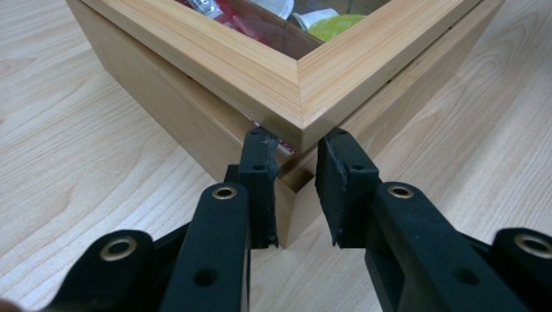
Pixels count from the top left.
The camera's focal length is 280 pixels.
What's the length of the vector from the point at (184, 213) to the point at (353, 144)?
[1] 127mm
[2] 64mm
=> 1
Looking at this photo, is the point at (184, 213) or the point at (488, 116) farther from where the picture was taken?
[1] the point at (184, 213)
[2] the point at (488, 116)
=> 2
Find the distance between the point at (115, 284) and the camera.
[1] 27mm
[2] 51mm
=> 2
I want the one farther from the camera, the point at (64, 193) or the point at (353, 144).
[1] the point at (64, 193)
[2] the point at (353, 144)
=> 1
What is the distance between the point at (51, 234) and the point at (115, 284), measured point to point?
[1] 102mm
[2] 161mm
=> 2
Depth of the point at (51, 234) from the viewer?
[1] 85mm
[2] 120mm
[3] 238mm
[4] 169mm
=> 4
Find the depth of the point at (529, 208).
[1] 187mm
[2] 389mm
=> 1
